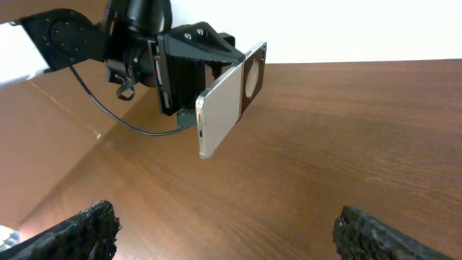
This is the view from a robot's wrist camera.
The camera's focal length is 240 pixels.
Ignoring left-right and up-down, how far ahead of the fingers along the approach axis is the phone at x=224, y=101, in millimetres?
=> 147
